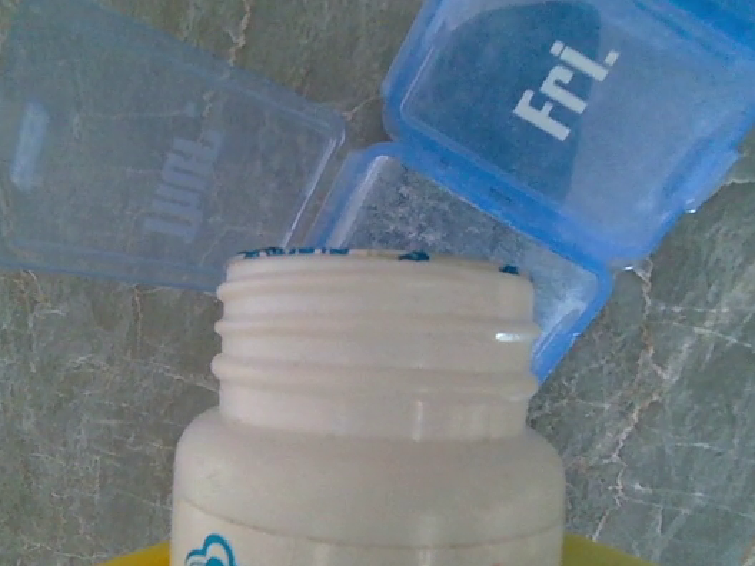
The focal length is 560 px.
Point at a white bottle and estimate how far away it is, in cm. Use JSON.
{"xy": [369, 493], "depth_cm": 5.3}
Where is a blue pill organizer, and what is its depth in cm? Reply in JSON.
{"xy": [559, 129], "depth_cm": 6.7}
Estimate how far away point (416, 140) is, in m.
0.072
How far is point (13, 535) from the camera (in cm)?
15.0
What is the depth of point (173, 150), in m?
0.061
